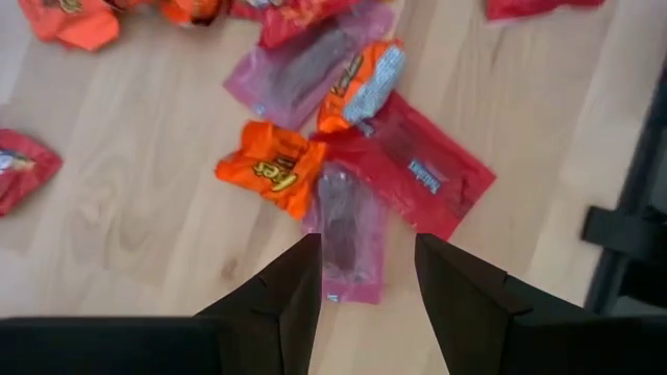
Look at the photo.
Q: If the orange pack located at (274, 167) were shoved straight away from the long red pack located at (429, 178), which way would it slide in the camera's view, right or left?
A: left
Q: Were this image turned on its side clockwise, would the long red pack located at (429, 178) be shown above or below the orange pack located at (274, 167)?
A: below
